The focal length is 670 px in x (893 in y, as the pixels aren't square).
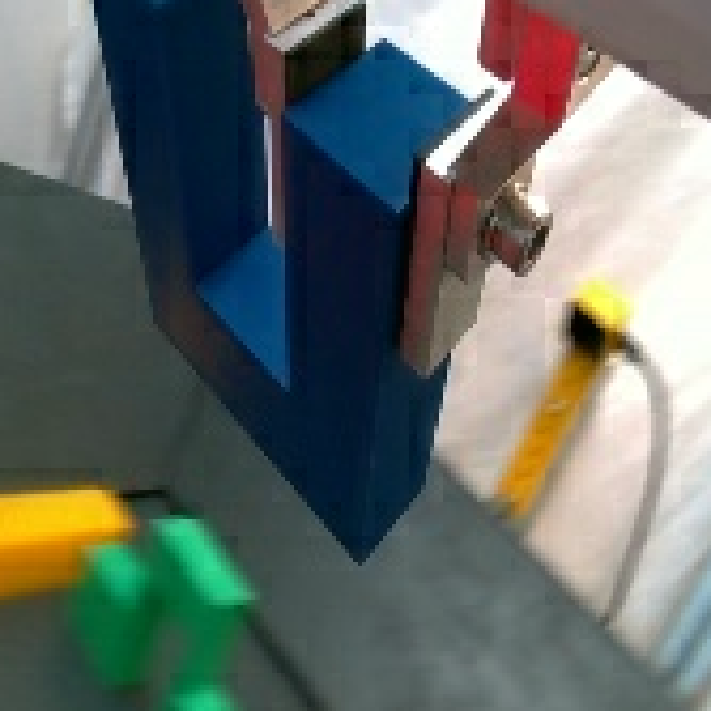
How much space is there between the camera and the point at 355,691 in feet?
1.724

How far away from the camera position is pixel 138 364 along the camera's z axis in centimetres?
61.4

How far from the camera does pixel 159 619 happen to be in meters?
0.431

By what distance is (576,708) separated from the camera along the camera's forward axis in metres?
0.510

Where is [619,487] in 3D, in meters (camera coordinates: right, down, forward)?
(0.243, 0.092, 0.620)

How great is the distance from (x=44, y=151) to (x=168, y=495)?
51.6 centimetres

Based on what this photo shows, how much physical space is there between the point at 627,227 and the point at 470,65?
0.215 meters

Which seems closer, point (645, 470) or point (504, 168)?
point (504, 168)

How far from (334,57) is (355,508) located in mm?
85

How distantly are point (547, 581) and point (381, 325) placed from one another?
1.568 ft

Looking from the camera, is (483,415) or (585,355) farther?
(483,415)

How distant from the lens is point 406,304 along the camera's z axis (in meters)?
0.133

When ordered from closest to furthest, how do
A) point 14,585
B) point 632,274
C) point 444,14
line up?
point 14,585
point 632,274
point 444,14

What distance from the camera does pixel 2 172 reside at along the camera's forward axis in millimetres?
515

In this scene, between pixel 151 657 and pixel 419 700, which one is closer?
pixel 151 657

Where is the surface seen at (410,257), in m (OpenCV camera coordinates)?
(0.010, -0.014, 0.127)

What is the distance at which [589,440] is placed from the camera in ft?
2.089

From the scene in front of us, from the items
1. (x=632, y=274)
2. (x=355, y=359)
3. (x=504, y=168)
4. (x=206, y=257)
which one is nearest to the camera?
(x=504, y=168)

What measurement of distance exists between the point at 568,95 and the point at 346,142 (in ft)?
0.136

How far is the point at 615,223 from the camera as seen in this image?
65.9 cm

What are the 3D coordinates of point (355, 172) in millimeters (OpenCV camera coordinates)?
(0, -25, 124)

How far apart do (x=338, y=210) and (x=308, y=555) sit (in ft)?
1.580

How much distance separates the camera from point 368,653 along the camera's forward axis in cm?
54.0
